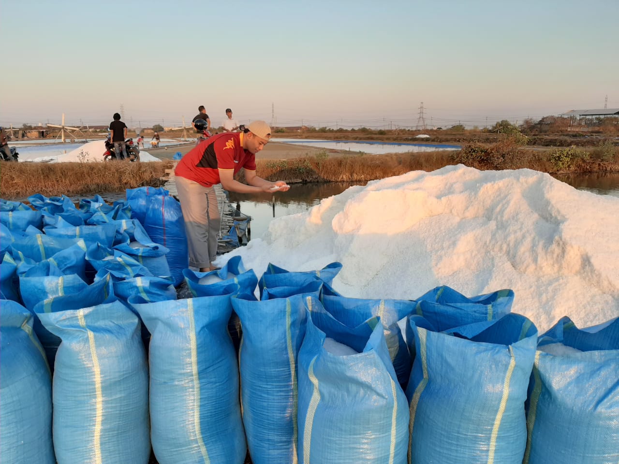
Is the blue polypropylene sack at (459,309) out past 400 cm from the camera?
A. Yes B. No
B. No

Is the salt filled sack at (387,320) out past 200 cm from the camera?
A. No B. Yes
B. Yes

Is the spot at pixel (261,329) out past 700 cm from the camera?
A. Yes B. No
B. No

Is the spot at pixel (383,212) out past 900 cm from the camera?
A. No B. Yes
A. No

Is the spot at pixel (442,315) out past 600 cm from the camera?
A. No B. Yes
A. No

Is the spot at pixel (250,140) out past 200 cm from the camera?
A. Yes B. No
A. Yes

